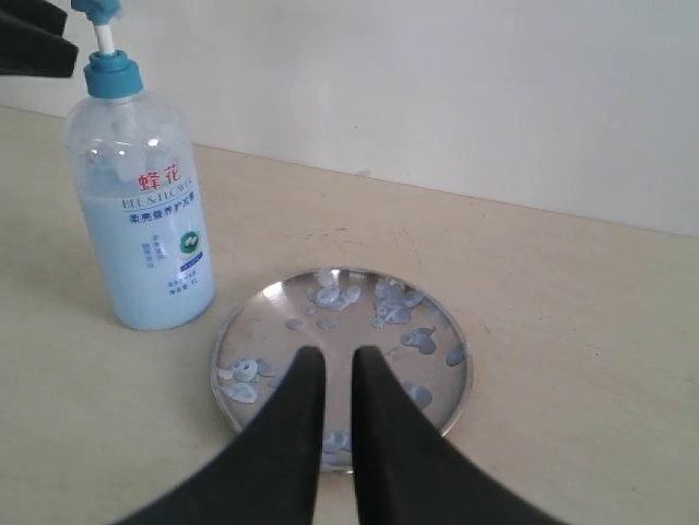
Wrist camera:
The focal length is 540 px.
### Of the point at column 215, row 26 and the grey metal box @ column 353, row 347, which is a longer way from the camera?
No grey metal box in view, so I can't say.

### Find a plate. Give the pixel, then the depth in cm.
column 437, row 343, 45.1 centimeters

